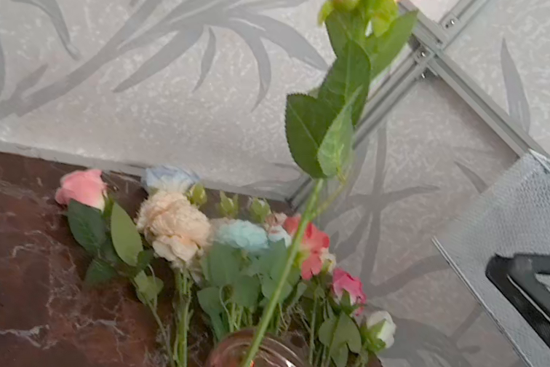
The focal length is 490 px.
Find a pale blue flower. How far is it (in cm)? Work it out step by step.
Pixel: (239, 233)
Opposite edges: (214, 230), (268, 239)
Size in pixels = √((268 - 214)² + (239 - 230)²) = 55 px
True size ≈ 6.7 cm
Distance = focal length × true size / size in pixels = 490 × 6.7 / 55 = 59.7 cm
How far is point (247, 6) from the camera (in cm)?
64.4
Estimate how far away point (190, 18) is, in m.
0.613
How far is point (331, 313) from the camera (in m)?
0.728
